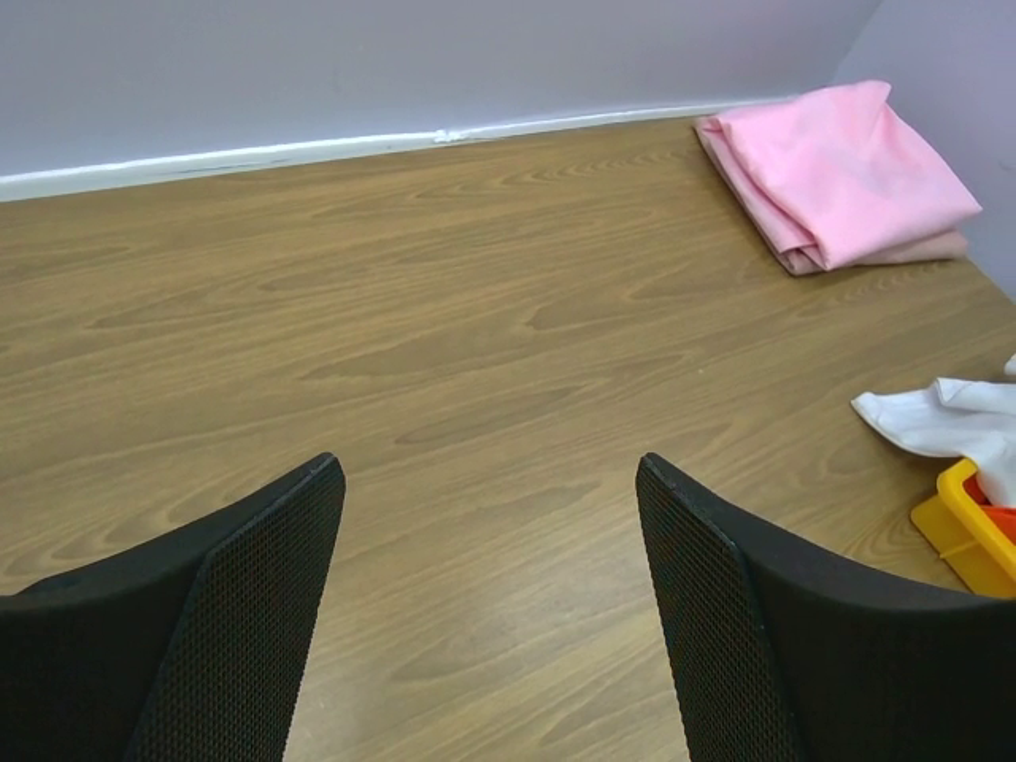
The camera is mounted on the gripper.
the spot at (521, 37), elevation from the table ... 0.091 m
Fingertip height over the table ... 0.274 m
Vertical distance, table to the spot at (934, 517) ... 0.025 m
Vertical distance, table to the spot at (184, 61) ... 0.086 m
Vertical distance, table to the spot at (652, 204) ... 0.000 m
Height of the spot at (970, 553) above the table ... 0.031 m
